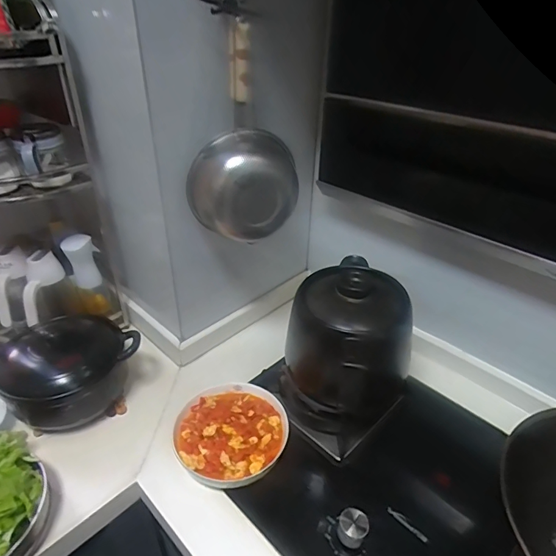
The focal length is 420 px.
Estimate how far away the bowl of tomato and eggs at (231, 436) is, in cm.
70.1
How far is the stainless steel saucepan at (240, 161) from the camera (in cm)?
65.5
